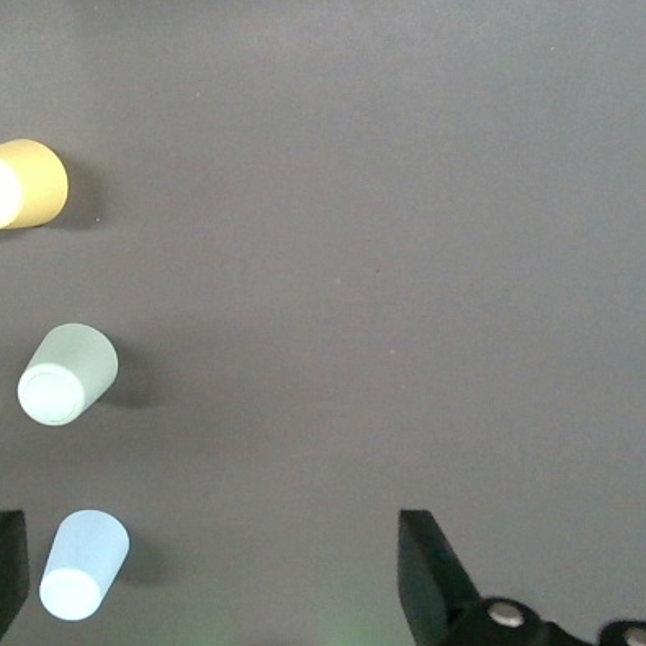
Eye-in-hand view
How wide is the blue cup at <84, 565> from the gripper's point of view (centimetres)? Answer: 6.7 centimetres
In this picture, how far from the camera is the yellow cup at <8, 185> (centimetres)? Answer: 47.1 centimetres
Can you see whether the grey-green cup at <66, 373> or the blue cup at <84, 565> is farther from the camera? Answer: the blue cup
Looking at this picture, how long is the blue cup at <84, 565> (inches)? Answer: 4.0 inches
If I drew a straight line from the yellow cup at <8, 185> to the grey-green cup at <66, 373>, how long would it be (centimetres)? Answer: 15.0 centimetres
